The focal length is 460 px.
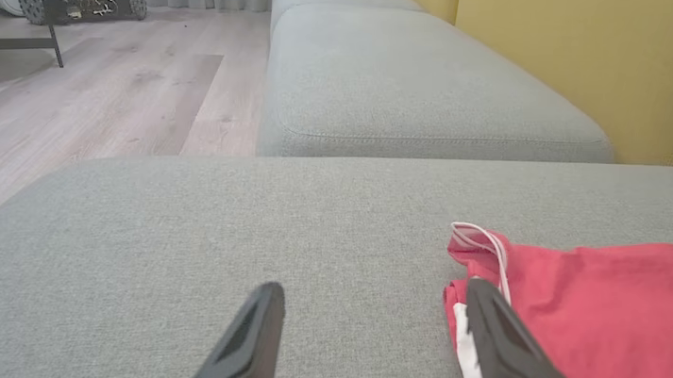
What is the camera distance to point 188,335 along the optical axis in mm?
263

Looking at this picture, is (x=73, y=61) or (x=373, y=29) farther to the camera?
(x=73, y=61)

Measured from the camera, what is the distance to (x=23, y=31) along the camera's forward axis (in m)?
2.71

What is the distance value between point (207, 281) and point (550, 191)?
0.32m

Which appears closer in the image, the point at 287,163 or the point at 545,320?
the point at 545,320

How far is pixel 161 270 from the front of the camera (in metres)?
0.32

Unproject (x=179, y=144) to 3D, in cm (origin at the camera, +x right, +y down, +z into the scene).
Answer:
(-46.5, -12.8, 144.6)

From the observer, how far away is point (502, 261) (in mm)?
258

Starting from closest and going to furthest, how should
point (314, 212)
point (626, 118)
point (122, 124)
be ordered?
point (314, 212)
point (626, 118)
point (122, 124)

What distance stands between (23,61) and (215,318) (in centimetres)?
237.0

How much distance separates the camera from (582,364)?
209mm

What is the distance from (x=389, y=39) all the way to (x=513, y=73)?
0.31 meters

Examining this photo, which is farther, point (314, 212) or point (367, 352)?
point (314, 212)

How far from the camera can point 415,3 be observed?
198.9 cm

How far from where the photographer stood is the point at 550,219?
0.38 metres

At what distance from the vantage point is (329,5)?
1528mm

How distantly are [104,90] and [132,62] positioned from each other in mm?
414

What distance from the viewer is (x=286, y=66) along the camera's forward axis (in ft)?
3.05

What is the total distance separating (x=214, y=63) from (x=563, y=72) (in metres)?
1.72

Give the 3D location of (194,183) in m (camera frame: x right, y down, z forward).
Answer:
(-0.129, -0.004, 0.440)

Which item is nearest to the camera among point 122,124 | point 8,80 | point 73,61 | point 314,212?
point 314,212

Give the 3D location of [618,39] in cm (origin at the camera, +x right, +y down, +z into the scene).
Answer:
(48.6, -25.9, 79.2)

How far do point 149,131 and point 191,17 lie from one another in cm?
204.1
